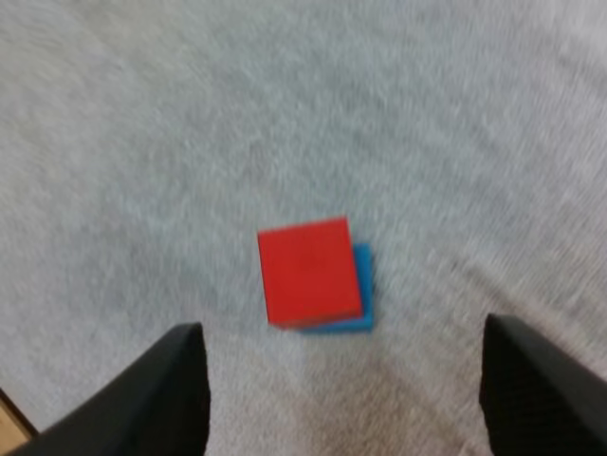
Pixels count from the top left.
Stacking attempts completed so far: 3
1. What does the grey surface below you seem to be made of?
It seems to be made of fabric.
2. What's the distance from my viewpoint to the surface at x=62, y=66 (metres)? No need to be exact.
0.36 meters
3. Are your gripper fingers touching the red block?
No, they aren't.
4. what is distance of the surface at x=64, y=389 to the camera
(in metres) No need to be exact.
0.31 meters
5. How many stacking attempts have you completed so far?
I have completed 3 stacking attempts so far.
6. Estimate depth: the surface at x=39, y=412. (in metres) No need to be exact.
0.31 meters
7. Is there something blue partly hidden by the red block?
Yes, a blue block shows from behind the red one.
8. Which lies at the greater depth: the surface at x=511, y=25 or the red cube at x=308, y=271?
the surface at x=511, y=25
